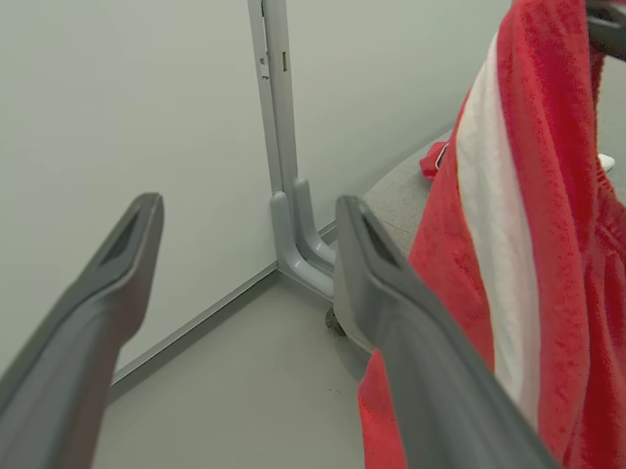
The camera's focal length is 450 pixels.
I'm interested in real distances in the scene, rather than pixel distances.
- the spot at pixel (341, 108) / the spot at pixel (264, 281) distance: 41.7 cm
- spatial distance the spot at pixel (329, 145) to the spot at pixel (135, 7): 51.7 cm
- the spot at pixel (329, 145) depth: 95.7 cm
